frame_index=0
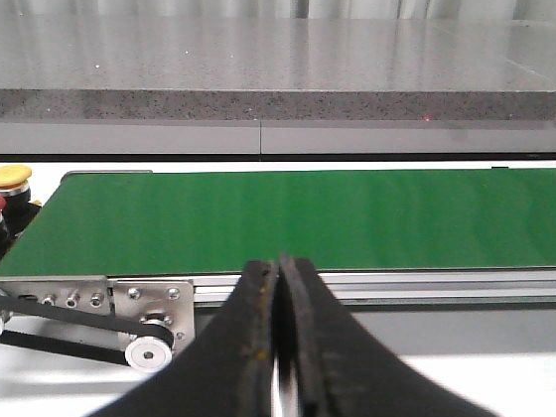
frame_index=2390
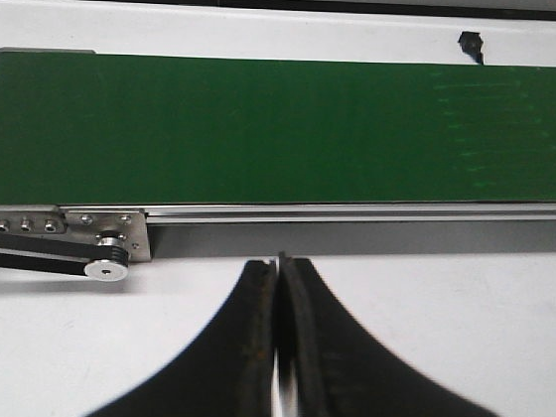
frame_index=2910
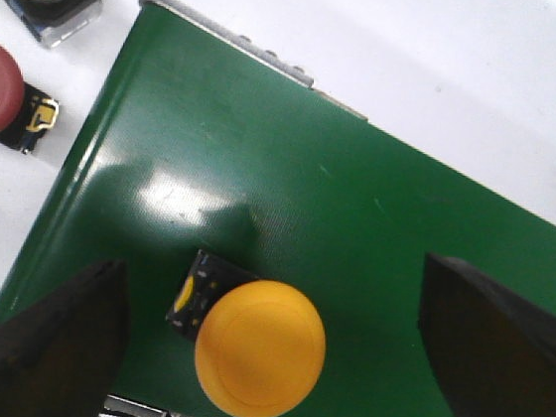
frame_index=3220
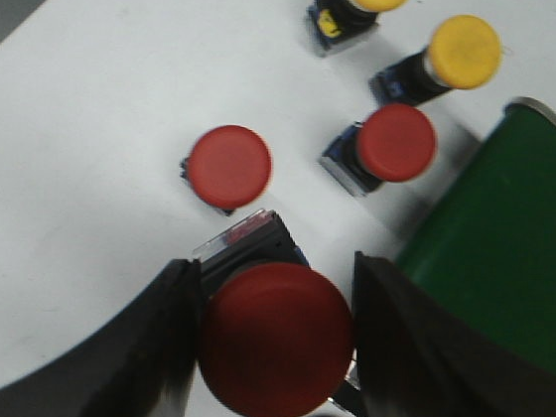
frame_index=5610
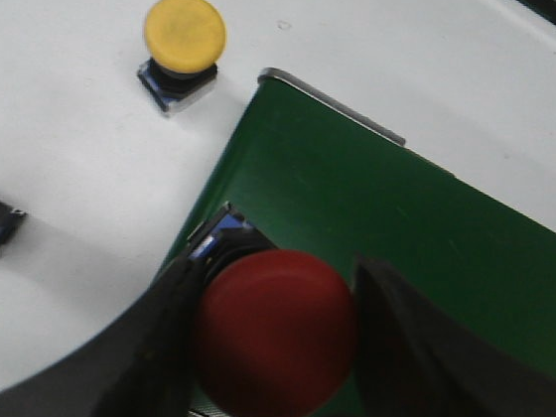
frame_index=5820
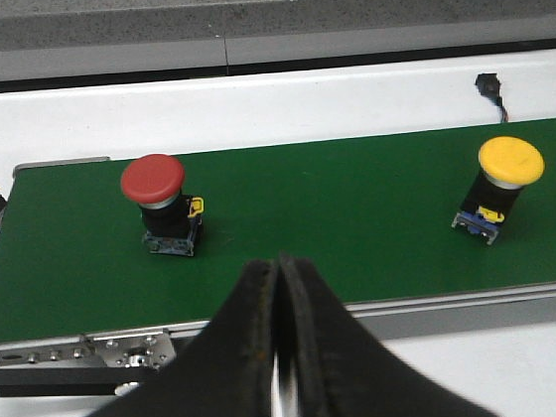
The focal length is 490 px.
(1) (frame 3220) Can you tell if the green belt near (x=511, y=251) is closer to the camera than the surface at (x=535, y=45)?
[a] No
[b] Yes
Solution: b
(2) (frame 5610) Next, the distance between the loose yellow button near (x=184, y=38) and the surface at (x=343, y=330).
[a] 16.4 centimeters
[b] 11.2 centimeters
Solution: a
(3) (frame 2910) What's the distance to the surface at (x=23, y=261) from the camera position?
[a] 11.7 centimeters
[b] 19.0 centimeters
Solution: b
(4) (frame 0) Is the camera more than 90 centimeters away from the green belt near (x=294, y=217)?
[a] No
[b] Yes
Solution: a
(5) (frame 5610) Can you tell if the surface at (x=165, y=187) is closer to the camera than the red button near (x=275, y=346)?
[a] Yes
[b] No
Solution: b
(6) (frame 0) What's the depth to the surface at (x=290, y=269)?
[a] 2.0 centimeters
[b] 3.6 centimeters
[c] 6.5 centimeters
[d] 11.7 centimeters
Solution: d
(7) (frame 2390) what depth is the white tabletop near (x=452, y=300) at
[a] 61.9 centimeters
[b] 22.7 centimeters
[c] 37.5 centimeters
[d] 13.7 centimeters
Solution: c
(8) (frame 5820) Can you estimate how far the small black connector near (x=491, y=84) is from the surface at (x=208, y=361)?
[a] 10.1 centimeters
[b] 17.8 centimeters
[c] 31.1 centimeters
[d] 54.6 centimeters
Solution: d
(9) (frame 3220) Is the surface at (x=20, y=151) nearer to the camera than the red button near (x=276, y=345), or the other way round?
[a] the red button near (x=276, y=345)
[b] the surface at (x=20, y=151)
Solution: a
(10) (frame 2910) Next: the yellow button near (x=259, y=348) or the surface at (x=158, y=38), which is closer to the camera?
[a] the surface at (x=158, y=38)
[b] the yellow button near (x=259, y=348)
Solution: b
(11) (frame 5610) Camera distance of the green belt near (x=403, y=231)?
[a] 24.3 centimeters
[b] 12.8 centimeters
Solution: a
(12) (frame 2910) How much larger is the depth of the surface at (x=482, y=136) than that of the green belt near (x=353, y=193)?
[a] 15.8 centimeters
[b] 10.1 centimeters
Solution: b
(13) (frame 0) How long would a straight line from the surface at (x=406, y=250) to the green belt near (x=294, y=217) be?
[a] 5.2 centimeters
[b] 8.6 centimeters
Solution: b
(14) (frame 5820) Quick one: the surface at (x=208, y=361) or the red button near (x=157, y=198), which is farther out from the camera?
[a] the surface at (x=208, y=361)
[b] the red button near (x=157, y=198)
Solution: b
